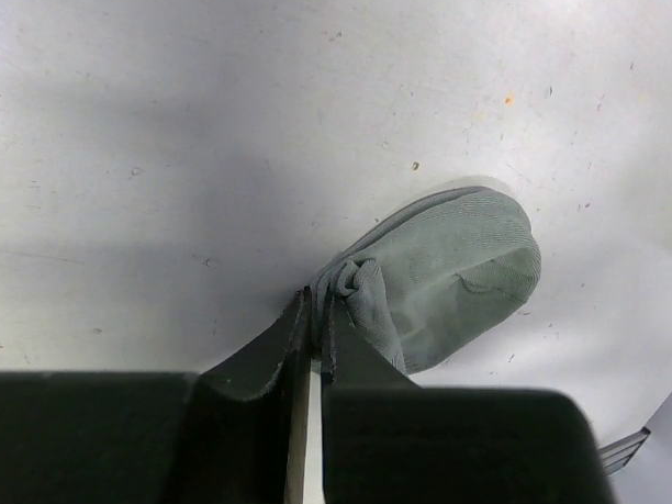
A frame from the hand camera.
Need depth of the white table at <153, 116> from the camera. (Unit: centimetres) Close to 10.0cm.
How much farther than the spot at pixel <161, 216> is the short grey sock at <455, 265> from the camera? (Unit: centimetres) 4.7cm farther.
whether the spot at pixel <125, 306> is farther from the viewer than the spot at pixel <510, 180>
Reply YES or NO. NO
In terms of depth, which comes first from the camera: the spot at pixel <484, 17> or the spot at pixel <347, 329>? I'd say the spot at pixel <347, 329>.
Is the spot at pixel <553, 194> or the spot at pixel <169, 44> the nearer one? The spot at pixel <169, 44> is closer to the camera.
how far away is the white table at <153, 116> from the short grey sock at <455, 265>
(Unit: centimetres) It's about 11.2cm.
